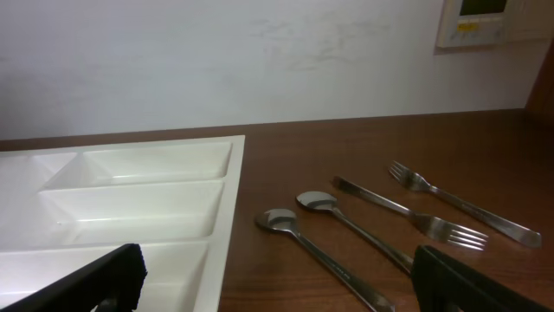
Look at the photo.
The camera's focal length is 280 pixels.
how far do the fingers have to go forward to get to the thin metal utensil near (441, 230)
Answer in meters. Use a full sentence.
Along the tool axis, the thin metal utensil near (441, 230) sits beyond the tool tip by 0.184 metres.

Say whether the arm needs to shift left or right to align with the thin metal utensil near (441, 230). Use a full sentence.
To center on the thin metal utensil near (441, 230), the arm must translate right.

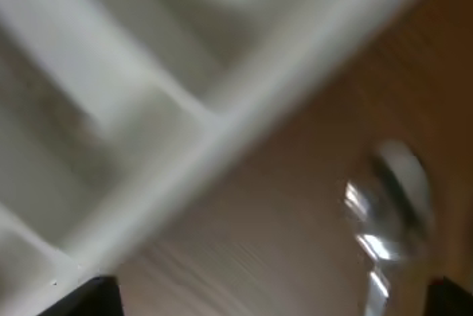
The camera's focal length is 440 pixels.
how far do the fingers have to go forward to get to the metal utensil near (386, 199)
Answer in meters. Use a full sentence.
Along the tool axis, the metal utensil near (386, 199) sits beyond the tool tip by 0.145 metres.

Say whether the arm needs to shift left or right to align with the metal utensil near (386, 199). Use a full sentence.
To center on the metal utensil near (386, 199), the arm must translate right.

